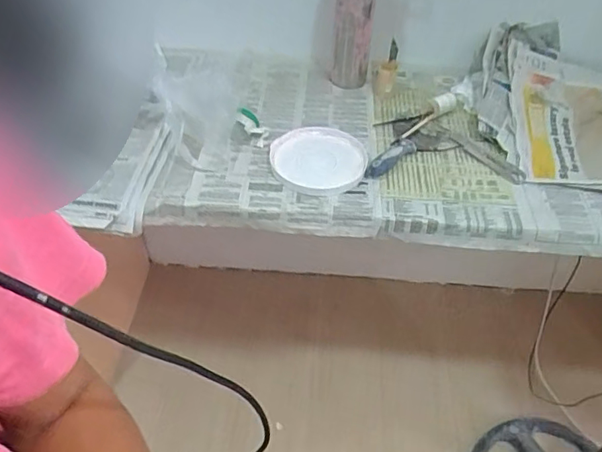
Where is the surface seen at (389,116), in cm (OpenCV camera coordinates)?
(17.8, -22.0, 104.8)

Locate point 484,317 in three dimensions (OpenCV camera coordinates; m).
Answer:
(0.621, 0.311, 1.765)

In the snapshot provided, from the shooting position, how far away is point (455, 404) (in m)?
1.466

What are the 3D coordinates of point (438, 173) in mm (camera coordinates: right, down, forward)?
(250, -96, 953)

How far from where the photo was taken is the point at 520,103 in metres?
1.087

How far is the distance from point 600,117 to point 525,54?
213 mm

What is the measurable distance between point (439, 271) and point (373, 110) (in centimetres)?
88.8

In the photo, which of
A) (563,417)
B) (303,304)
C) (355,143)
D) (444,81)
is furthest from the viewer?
(303,304)

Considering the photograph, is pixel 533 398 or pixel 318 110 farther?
pixel 533 398

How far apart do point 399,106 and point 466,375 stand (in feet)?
2.773

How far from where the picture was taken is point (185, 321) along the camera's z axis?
5.253ft

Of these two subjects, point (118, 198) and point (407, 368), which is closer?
point (118, 198)

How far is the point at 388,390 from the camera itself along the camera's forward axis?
1505 millimetres

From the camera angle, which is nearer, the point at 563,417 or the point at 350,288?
the point at 563,417

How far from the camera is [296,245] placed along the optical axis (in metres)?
1.755

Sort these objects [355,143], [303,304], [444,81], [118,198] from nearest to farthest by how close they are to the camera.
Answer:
[118,198]
[355,143]
[444,81]
[303,304]

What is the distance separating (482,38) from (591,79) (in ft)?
0.848

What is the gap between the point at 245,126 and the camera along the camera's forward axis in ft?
3.172

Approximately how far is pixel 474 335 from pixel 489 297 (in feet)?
0.496

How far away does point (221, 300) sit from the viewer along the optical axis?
1.662 m

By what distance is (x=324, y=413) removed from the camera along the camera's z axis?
4.834 feet

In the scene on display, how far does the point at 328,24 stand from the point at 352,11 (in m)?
0.082

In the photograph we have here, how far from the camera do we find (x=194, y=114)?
0.985 m
